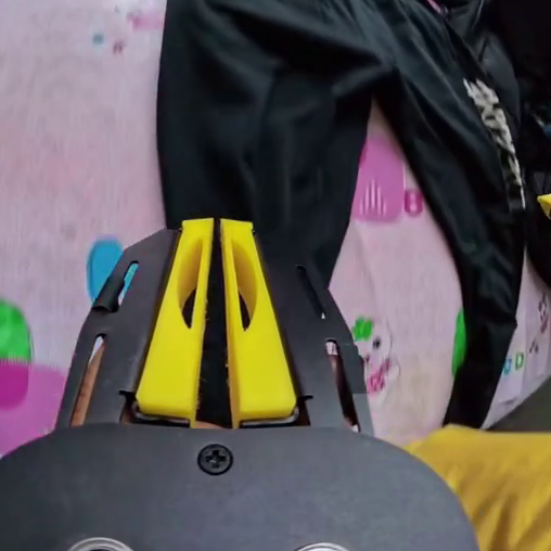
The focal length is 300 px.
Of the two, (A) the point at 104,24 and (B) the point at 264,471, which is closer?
(B) the point at 264,471

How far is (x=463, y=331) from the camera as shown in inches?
14.83

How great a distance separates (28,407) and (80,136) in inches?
8.64

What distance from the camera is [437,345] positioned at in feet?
1.153

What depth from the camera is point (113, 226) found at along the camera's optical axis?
198mm

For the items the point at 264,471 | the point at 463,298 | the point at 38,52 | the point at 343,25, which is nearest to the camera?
the point at 264,471

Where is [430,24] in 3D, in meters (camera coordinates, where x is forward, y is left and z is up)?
(0.355, -0.276, 0.375)

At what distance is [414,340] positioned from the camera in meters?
0.332

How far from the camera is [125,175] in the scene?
200 mm

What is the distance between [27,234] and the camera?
170 mm

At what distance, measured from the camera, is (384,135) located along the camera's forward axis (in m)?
0.308

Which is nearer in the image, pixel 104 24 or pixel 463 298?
pixel 104 24

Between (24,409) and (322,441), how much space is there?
0.239m

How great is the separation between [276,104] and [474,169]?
29.8 centimetres

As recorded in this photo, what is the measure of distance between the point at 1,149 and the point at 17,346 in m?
0.156

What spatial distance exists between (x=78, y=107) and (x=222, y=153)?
12.4cm

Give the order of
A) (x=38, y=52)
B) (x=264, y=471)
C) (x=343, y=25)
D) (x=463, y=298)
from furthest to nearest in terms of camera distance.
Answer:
(x=463, y=298), (x=343, y=25), (x=38, y=52), (x=264, y=471)

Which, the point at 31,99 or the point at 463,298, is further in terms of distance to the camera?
the point at 463,298

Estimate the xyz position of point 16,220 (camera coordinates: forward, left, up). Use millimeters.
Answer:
(165, 187, 35)

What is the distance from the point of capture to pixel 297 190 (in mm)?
246

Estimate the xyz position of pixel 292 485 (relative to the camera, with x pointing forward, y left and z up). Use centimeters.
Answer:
(5.1, -0.5, -3.9)

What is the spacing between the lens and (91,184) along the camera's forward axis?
18.9 centimetres

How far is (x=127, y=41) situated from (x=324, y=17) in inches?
8.04
